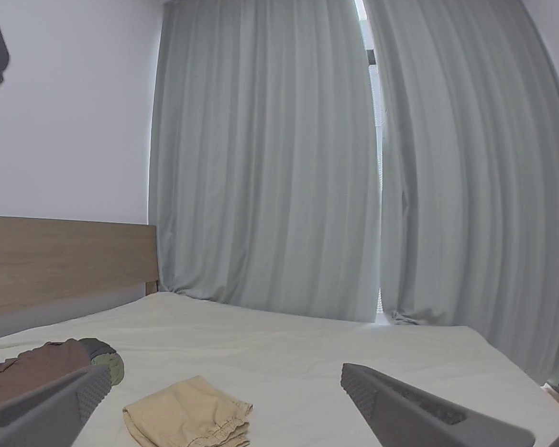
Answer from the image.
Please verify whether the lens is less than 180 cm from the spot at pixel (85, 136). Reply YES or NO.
YES
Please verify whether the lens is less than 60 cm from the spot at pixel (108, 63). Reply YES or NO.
NO
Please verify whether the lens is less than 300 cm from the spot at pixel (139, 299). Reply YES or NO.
YES
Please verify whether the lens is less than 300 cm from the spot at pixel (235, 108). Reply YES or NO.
YES
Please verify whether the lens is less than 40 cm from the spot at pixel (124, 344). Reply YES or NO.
NO
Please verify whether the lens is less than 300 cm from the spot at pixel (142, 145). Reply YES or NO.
YES
